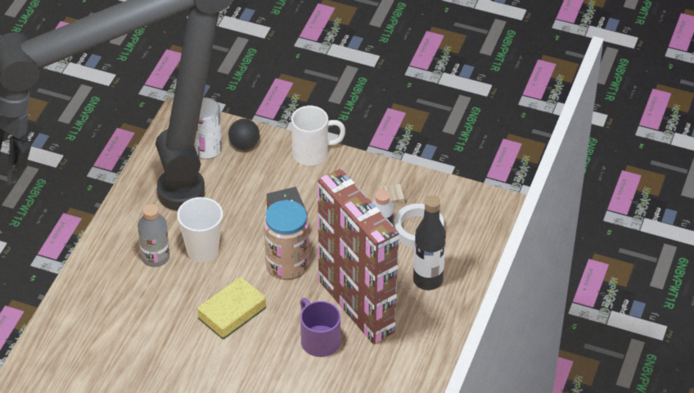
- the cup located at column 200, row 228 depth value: 3.89m
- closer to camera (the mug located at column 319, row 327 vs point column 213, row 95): the mug located at column 319, row 327
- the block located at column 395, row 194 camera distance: 3.98m
